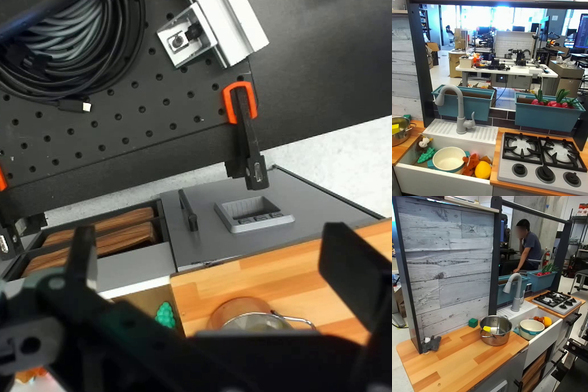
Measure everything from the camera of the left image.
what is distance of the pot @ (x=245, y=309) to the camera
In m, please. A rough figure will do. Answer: 0.61
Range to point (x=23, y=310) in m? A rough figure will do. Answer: 0.10
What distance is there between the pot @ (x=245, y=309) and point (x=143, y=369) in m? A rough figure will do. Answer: 0.55
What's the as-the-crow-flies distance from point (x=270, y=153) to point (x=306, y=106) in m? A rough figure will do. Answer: 0.74
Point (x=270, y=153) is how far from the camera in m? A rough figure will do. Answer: 1.19
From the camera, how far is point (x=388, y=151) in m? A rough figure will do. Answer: 1.22
